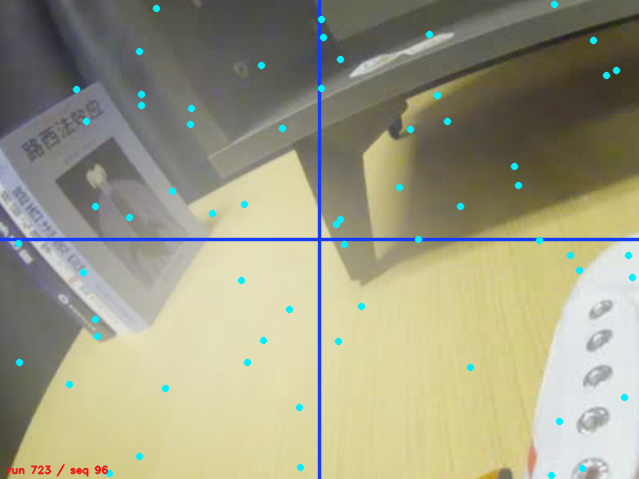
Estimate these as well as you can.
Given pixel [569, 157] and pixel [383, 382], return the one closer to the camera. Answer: pixel [383, 382]
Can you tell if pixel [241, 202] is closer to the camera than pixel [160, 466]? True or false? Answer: false
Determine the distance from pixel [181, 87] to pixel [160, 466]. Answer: 25.7 cm
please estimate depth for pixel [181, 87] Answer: 25.8 cm
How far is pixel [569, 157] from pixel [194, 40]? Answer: 25.3 cm
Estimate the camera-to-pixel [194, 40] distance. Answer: 27.1 cm
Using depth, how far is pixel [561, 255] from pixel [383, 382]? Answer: 12.0 cm
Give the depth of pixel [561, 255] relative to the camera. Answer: 25.1 cm
